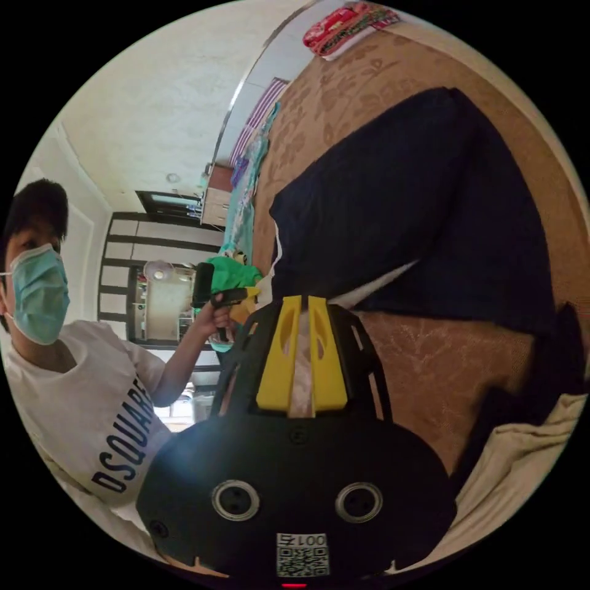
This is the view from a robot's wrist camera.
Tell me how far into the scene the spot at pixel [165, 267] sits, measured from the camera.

269.7 centimetres.

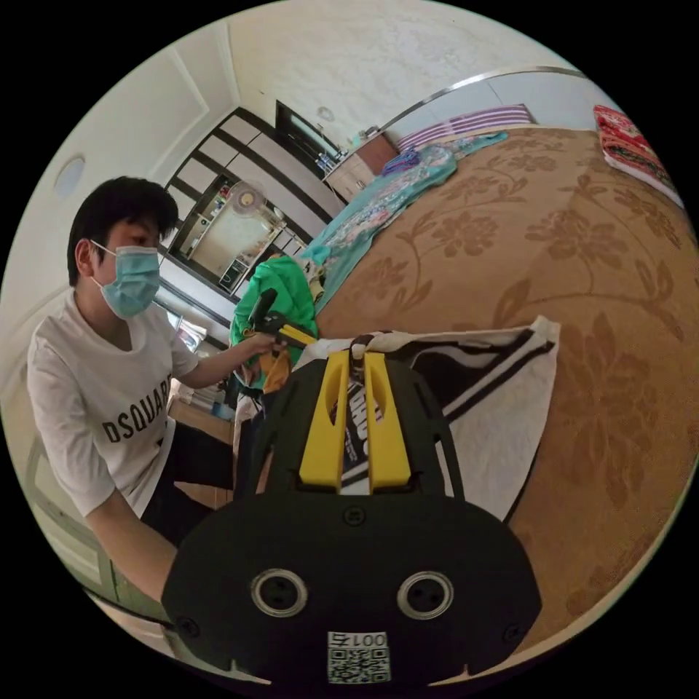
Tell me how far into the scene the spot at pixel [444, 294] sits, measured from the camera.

38.0 centimetres.

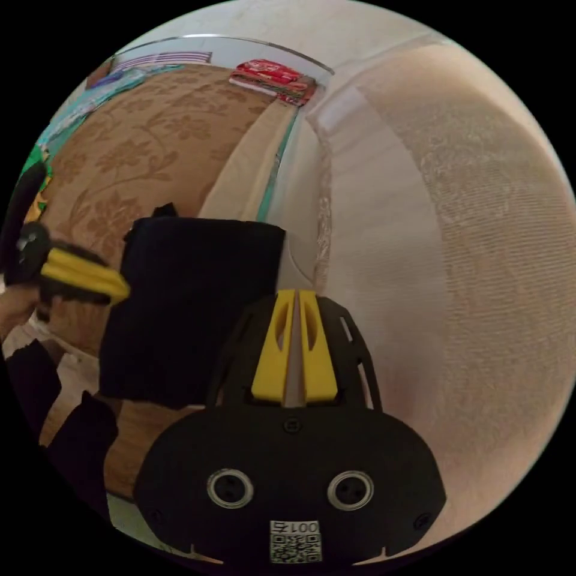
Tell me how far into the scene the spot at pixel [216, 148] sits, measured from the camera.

28.9 centimetres.

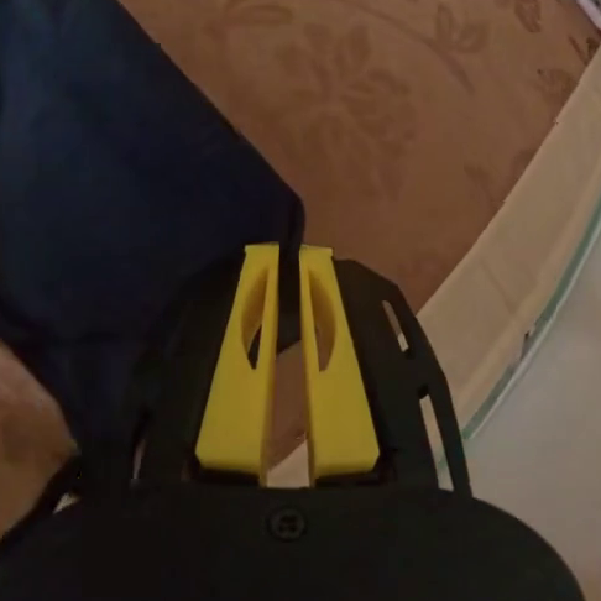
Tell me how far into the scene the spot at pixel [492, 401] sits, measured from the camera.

42.4 centimetres.

